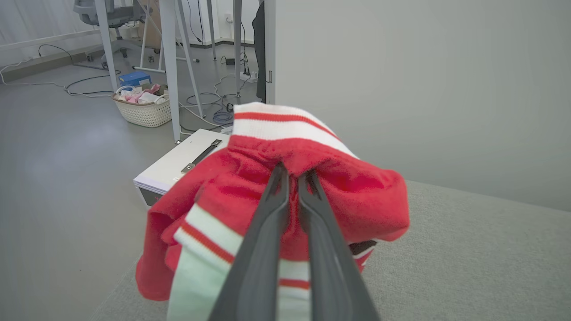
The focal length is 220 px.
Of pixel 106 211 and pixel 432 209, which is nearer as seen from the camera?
pixel 432 209

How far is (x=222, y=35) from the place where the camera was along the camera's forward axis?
2.660m

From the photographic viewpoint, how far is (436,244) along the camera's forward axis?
292 mm

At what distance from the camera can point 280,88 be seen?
2.058ft

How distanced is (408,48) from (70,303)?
1032 mm

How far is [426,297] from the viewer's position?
237 millimetres

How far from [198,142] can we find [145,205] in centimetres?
28.5

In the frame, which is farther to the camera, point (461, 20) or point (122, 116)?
point (122, 116)

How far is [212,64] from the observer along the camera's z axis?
218.5 centimetres

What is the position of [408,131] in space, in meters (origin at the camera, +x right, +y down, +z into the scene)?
(0.320, -0.056, 0.559)

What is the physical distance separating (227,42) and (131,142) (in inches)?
85.39

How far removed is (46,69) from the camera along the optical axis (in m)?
1.888

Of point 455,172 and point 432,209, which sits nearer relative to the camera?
point 432,209

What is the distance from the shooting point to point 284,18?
1.698 ft

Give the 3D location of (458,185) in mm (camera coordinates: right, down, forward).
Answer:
(477, 91, 588)

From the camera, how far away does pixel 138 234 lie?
27.40 inches

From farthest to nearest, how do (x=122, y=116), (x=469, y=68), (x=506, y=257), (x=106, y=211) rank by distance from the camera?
1. (x=122, y=116)
2. (x=106, y=211)
3. (x=469, y=68)
4. (x=506, y=257)

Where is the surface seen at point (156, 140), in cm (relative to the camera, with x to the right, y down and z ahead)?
(-65.5, -6.2, 110.8)

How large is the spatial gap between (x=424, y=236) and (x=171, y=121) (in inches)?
51.82

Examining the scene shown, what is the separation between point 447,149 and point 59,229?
47.54 inches

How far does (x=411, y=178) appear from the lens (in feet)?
2.050

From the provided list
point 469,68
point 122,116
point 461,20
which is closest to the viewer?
point 461,20

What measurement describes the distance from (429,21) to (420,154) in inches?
12.60
